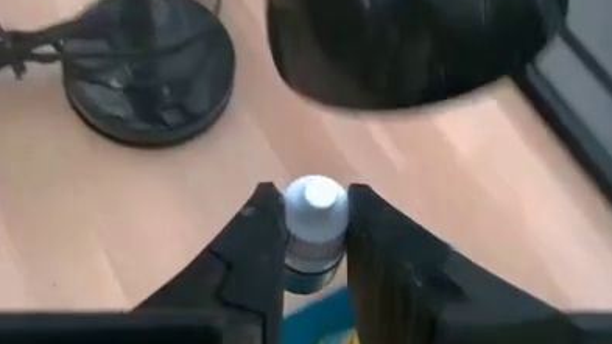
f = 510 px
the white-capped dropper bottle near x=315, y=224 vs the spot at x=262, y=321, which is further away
the white-capped dropper bottle near x=315, y=224
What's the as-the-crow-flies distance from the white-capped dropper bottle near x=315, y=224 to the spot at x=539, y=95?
approximately 16.7 inches
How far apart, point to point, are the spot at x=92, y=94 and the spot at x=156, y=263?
approximately 4.8 inches
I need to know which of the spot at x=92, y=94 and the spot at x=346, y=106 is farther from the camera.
the spot at x=92, y=94
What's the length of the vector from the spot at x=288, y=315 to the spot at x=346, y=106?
approximately 7.5 inches
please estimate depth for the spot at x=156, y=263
approximately 13.1 inches
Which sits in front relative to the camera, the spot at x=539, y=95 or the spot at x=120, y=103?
the spot at x=120, y=103
